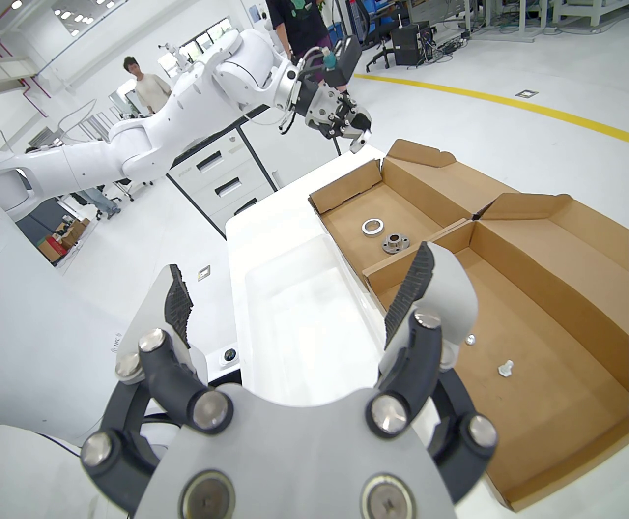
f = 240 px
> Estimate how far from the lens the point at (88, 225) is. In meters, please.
Approx. 4.07 meters.
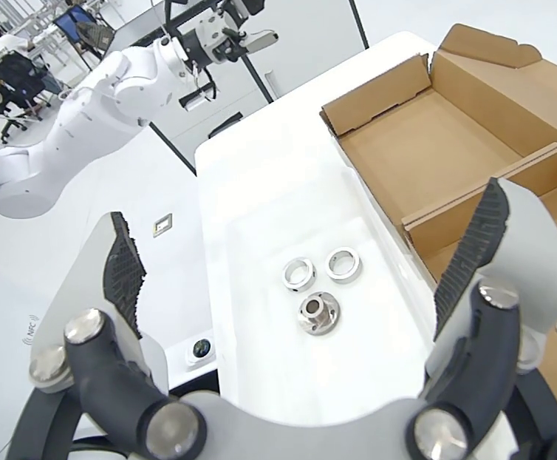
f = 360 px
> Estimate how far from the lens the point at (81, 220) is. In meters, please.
Approx. 2.34 meters.
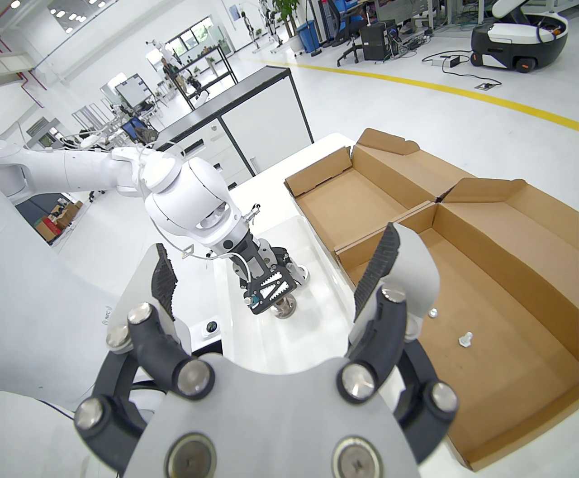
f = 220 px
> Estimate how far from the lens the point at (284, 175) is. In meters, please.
Approx. 0.78 meters.
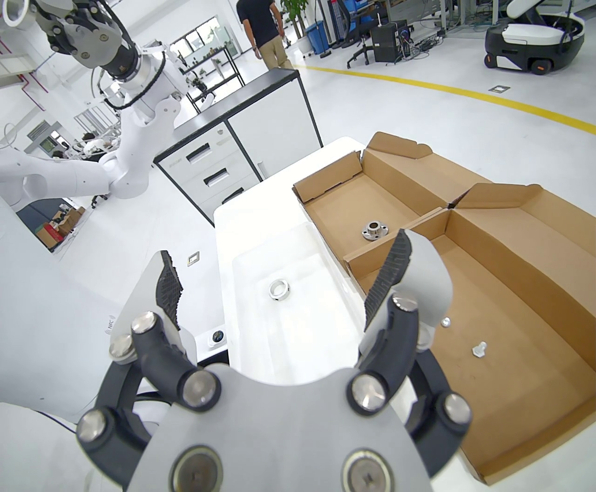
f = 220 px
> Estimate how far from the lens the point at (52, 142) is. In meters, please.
Approx. 4.55 meters.
